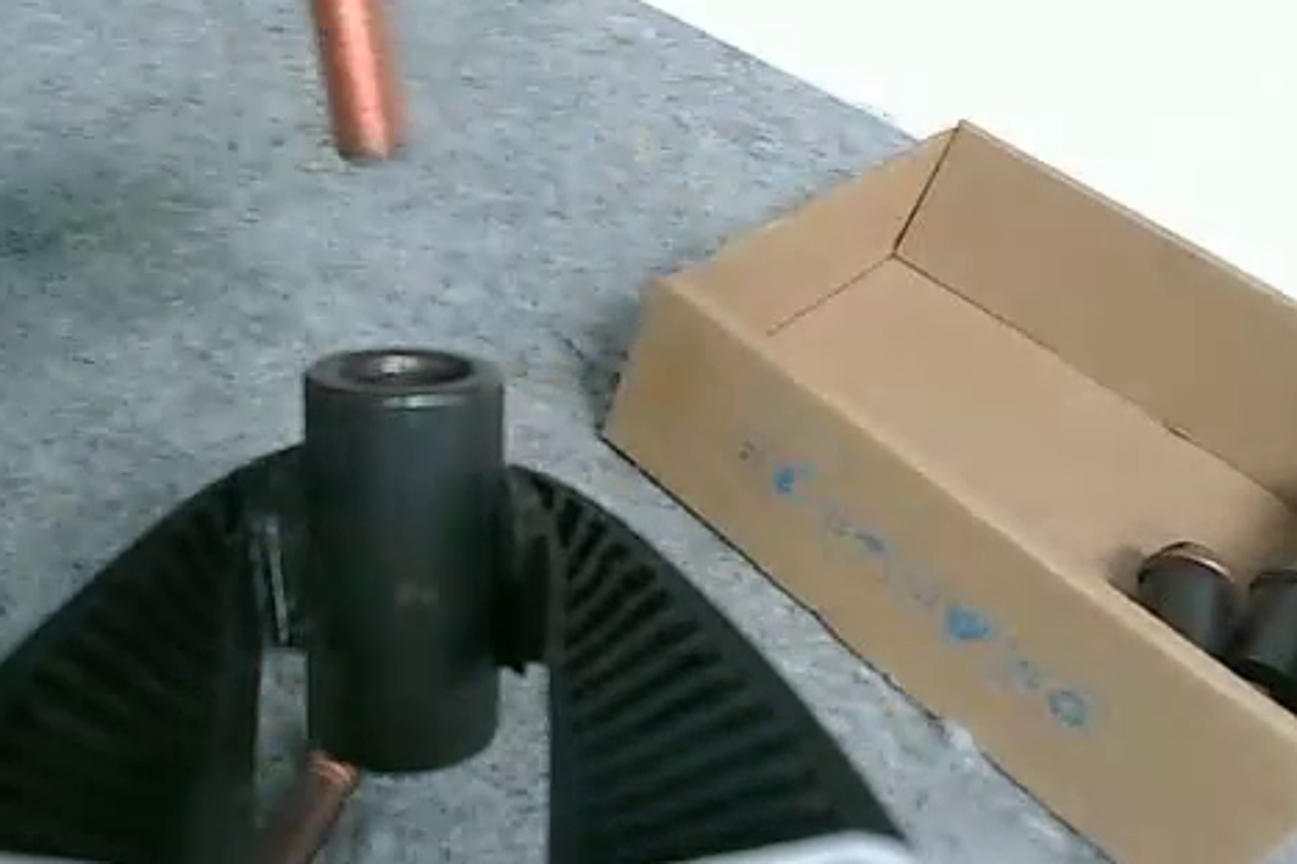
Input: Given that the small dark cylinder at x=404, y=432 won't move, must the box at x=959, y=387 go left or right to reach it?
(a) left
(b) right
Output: a
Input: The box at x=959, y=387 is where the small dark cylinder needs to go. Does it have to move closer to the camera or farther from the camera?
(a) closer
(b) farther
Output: b
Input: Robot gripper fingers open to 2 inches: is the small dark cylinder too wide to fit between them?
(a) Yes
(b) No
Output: b
